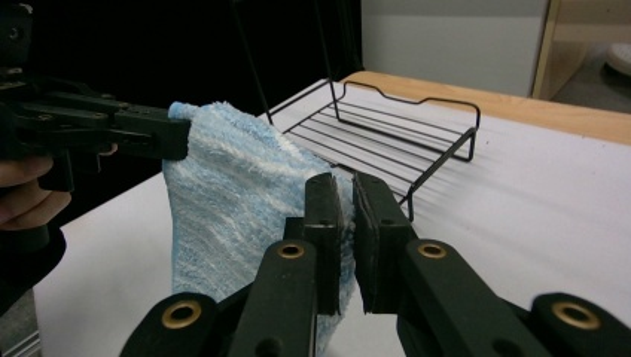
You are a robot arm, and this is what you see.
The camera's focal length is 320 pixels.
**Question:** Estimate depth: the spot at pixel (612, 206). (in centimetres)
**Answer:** 26 centimetres.

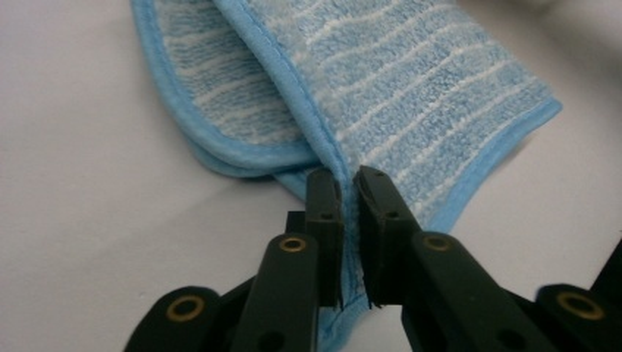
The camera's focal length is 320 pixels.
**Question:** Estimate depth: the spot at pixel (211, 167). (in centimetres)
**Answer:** 12 centimetres.

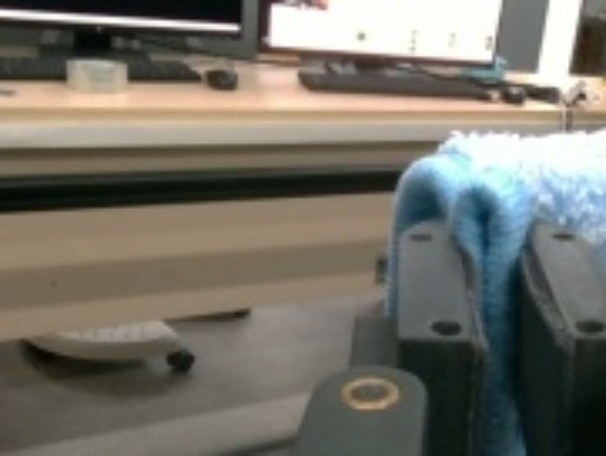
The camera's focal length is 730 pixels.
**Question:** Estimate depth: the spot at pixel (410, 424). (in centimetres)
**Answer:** 7 centimetres.

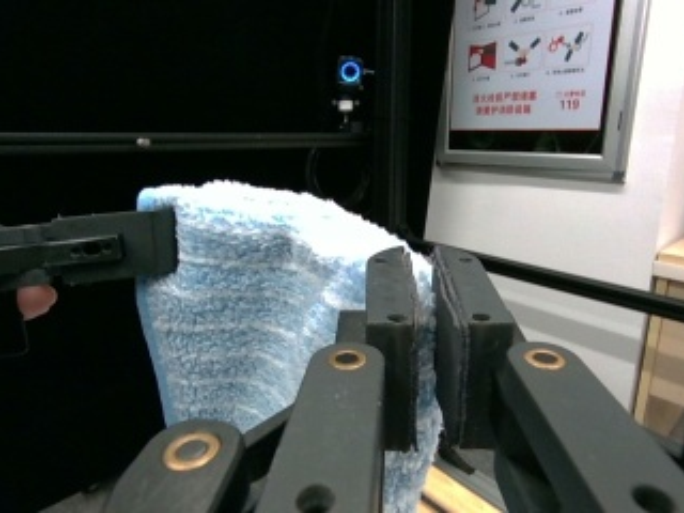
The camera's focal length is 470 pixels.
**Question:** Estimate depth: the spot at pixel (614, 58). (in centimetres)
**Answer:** 112 centimetres.

